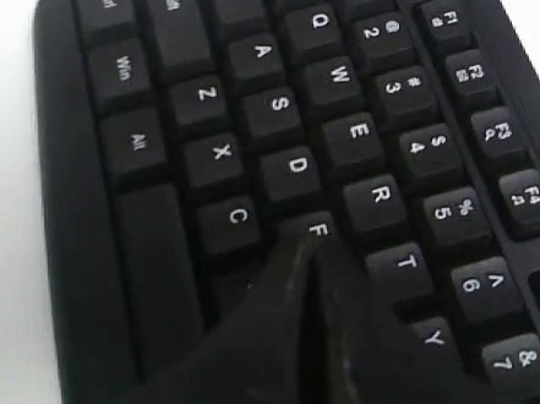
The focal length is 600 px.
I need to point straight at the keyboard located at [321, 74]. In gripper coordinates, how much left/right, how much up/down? 0.2 in to the right and 1.3 in up
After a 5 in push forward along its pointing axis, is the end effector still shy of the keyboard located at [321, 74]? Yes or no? No
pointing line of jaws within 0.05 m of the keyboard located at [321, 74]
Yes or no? Yes
